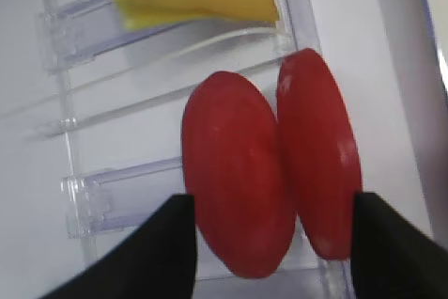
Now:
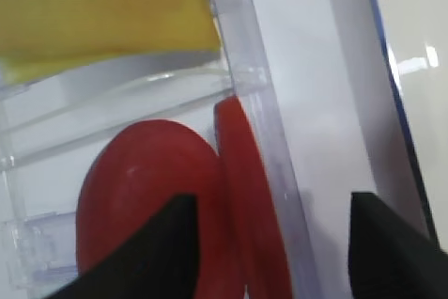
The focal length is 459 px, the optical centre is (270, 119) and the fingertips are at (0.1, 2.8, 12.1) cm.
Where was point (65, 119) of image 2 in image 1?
[129, 85]
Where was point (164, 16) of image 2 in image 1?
out of view
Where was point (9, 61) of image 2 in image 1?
[127, 9]
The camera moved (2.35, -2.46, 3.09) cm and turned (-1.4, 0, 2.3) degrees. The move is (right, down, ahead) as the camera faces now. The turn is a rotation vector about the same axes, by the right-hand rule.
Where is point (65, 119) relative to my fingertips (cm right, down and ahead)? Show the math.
In image 1: (129, 85)
Lens distortion: small
Corrected for the turn = (129, 85) rotated by (1.4, 0, -2.3) degrees = (127, 79)
Parallax in x = 127 - 65 = 62 px
Pixels from centre = 127 - 270 = -143 px
Depth = (focal length · move right - pixels from centre · move ahead) / parallax = (459 · 2.35 - (-143) · 3.09) / 62 = (1078.65 - (-441.87)) / 62 = 1520.52 / 62 = 24.5 cm
Right of the camera = (x - centre x) · depth / focal length = (65 - 270) · 24.5 / 459 = -10.9 cm
Down from the camera = (y - centre y) · depth / focal length = (119 - 119) · 24.5 / 459 = 0.0 cm
From the fingertips = (right, down, depth) - fingertips = (-10.9, 0.0, 24.5) - (0.1, 2.8, 12.1) = (-11.0, -2.8, 12.4) cm
Would closing now pinch that exact spot? no
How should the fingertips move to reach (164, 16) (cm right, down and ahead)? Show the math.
In image 1: out of view, so can't triangulate
Depth by eye ≈ 17.9 cm
Right of the camera = (x - centre x) · depth / focal length = (164 - 270) · 17.9 / 459 = -4.1 cm
Down from the camera = (y - centre y) · depth / focal length = (16 - 119) · 17.9 / 459 = -4.0 cm
From the fingertips = (right, down, depth) - fingertips = (-4.1, -4.0, 17.9) - (0.1, 2.8, 12.1) = (-4.2, -6.8, 5.8) cm
Would closing now pinch that exact spot? no
